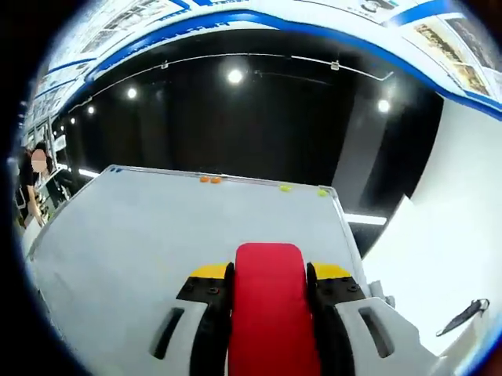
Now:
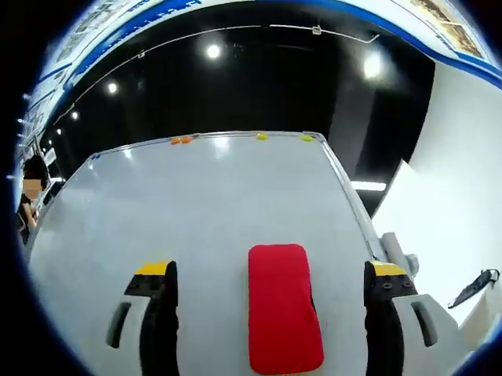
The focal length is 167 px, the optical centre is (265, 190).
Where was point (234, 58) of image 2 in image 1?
[253, 84]
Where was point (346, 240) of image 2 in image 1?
hidden
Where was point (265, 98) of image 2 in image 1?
[279, 128]
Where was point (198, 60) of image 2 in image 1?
[218, 82]
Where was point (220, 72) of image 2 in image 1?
[238, 97]
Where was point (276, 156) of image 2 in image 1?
[295, 210]
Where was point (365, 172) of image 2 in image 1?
[366, 207]
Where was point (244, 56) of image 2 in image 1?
[263, 84]
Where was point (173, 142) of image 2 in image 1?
[202, 179]
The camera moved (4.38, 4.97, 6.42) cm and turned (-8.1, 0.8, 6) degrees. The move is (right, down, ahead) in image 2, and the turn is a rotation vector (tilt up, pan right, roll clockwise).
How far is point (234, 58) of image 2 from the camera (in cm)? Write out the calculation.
Match in image 1: (253, 84)
Lens distortion: too large to triangulate
Depth by eye ~ 134.3 cm
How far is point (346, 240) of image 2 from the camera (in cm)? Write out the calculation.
Match in image 1: hidden, so can't triangulate
Depth by eye ~ 16.4 cm
